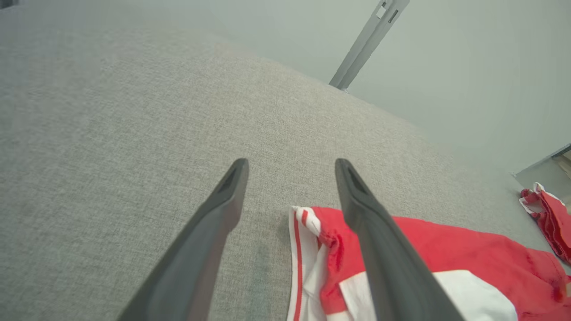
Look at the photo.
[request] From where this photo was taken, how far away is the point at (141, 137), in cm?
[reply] 17 centimeters
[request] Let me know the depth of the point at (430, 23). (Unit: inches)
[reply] 21 inches
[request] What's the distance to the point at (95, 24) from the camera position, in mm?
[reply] 226 millimeters
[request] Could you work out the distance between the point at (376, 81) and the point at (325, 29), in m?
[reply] 0.22 meters
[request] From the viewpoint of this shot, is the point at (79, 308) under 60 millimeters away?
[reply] no
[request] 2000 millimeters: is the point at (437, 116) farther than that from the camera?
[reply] no
